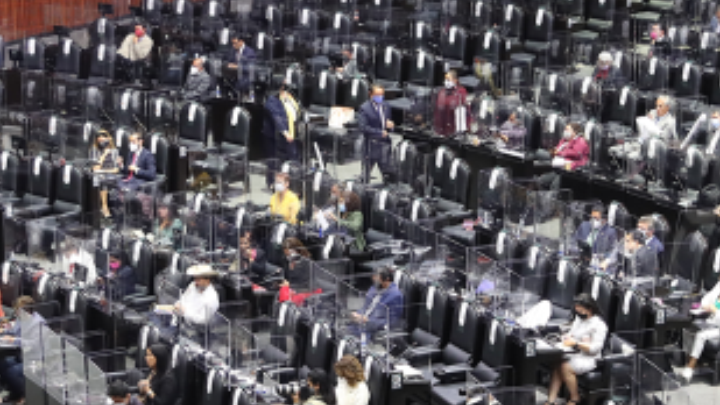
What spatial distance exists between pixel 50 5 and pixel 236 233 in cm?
1061

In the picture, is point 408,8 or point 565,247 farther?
point 408,8

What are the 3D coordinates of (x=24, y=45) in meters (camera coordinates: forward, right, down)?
(23.27, -4.05, -1.89)

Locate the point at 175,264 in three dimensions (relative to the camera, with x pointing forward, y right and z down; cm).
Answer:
(1558, -150, 50)

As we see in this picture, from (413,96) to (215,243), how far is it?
15.4 feet

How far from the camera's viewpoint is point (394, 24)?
74.8 feet

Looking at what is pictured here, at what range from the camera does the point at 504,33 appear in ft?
73.3

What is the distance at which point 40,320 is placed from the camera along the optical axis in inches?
546

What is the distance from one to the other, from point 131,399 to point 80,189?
636cm

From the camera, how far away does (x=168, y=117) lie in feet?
66.1

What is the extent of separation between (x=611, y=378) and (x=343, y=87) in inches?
308

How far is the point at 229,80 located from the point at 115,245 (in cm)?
537

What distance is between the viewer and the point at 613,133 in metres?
18.0

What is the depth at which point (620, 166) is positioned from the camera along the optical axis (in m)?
17.4

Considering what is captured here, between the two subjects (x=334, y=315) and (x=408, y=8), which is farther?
(x=408, y=8)

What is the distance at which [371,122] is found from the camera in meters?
19.1

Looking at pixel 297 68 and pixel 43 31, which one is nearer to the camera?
pixel 297 68

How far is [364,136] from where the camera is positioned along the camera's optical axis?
1897 centimetres

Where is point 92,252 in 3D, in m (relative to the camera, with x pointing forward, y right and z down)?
(15.92, -2.22, 0.42)

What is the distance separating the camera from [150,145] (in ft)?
62.3

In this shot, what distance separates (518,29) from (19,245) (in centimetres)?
765

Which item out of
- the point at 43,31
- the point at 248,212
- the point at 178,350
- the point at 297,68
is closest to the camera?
the point at 178,350

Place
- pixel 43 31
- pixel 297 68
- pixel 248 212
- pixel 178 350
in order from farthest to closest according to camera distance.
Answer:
pixel 43 31 > pixel 297 68 > pixel 248 212 > pixel 178 350
